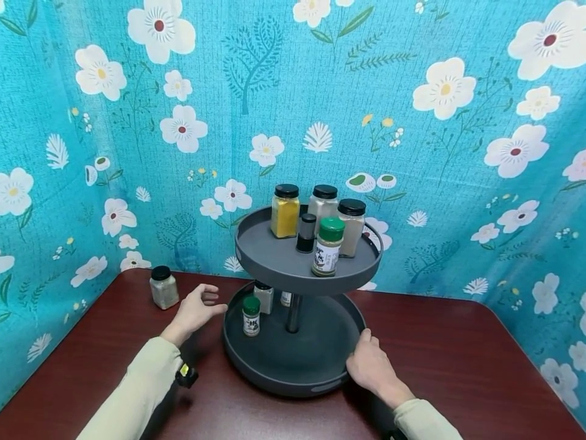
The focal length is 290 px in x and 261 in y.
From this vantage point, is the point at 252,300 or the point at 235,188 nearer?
the point at 252,300

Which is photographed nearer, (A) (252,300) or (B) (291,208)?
(B) (291,208)

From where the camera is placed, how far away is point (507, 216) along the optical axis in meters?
0.67

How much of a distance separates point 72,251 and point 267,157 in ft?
1.42

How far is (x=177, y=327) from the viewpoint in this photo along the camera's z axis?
46.0 cm

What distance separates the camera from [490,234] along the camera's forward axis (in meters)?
0.69

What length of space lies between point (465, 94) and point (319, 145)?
254 mm

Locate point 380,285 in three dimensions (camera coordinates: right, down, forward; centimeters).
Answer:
(23.1, 19.4, 80.0)

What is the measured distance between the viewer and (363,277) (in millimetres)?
456

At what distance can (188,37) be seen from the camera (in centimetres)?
47.3

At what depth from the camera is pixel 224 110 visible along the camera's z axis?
560 mm

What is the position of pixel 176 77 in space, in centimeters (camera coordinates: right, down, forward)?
(-21.1, -28.6, 50.3)

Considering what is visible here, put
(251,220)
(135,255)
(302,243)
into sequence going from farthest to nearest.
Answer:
(135,255) > (251,220) > (302,243)

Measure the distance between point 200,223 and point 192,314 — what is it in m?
0.29

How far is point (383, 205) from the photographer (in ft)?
2.12

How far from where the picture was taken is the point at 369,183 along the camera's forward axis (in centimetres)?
62.6

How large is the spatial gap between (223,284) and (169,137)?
1.535 feet

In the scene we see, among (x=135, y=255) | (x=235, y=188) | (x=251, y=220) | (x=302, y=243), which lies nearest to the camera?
(x=302, y=243)

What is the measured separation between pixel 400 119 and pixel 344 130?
3.92 inches

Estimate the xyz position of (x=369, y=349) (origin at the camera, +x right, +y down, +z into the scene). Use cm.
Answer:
(13.8, 25.9, 54.1)

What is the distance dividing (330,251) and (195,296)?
11.19 inches

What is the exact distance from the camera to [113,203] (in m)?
0.66

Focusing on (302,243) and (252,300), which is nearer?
(302,243)
